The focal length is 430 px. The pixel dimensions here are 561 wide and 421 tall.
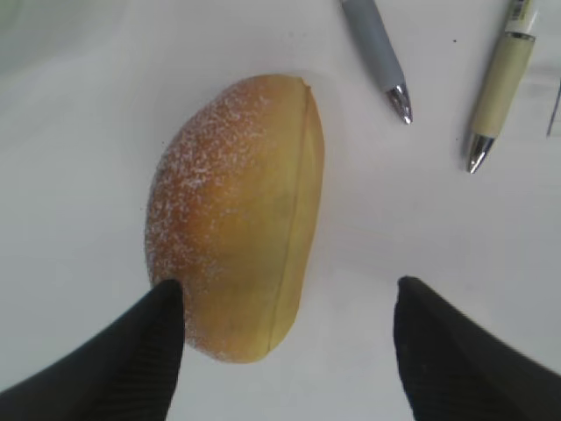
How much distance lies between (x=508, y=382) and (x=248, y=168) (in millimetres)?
91

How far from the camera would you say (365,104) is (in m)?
0.183

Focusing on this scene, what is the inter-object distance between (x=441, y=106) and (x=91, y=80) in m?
0.153

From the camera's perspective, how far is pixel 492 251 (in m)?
0.193

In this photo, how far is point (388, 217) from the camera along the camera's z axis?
0.194 meters

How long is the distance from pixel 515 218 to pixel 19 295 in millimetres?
246

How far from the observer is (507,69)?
167mm

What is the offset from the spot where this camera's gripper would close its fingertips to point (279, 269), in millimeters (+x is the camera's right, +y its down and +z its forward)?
(-3, -6, 29)

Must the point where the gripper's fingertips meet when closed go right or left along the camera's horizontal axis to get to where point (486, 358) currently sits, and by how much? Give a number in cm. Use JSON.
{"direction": "right", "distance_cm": 3.5}

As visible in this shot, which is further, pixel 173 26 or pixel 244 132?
pixel 173 26

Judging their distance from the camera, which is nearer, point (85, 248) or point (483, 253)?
point (483, 253)

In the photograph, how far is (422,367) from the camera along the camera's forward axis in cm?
10.0

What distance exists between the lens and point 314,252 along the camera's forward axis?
0.665 ft

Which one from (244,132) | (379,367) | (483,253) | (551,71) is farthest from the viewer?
(379,367)

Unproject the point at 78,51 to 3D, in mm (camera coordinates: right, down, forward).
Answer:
(-89, -64, 192)

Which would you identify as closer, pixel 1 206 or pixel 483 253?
pixel 483 253

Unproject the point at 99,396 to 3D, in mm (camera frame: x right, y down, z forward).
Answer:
(-29, 32, 70)

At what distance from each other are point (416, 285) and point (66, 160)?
17.0 cm

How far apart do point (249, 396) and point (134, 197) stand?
119 millimetres

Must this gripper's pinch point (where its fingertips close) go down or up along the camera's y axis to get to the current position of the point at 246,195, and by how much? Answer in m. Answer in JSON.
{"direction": "up", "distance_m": 0.032}

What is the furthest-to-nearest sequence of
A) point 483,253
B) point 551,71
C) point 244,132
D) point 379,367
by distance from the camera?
point 379,367 → point 483,253 → point 551,71 → point 244,132

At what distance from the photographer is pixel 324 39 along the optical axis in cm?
17.8

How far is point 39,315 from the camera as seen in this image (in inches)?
9.06

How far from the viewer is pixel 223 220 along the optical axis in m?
0.140

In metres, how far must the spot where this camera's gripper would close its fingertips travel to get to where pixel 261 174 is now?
0.043

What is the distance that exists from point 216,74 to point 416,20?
85mm

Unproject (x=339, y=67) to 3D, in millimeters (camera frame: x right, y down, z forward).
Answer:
(24, -53, 180)
